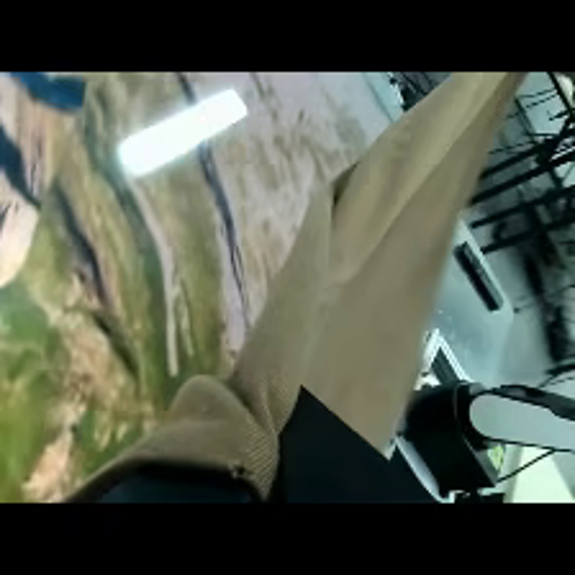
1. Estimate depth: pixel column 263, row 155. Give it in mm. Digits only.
785
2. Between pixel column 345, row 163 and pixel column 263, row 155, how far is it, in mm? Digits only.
189
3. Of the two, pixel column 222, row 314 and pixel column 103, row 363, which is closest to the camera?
pixel column 103, row 363
